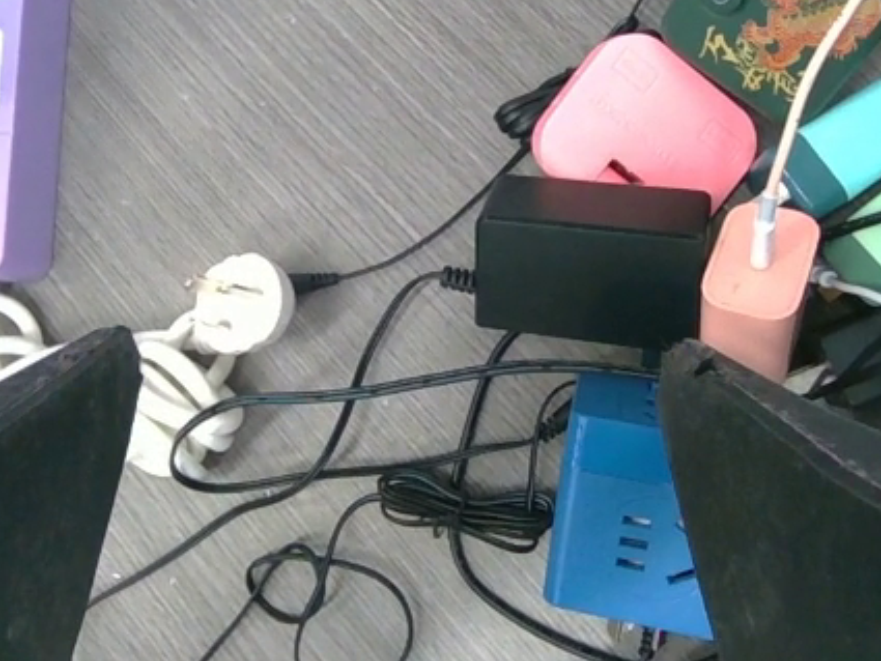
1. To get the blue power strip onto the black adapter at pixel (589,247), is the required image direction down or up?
Up.
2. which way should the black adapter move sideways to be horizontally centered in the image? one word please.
Left.
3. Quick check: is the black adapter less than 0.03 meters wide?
No.
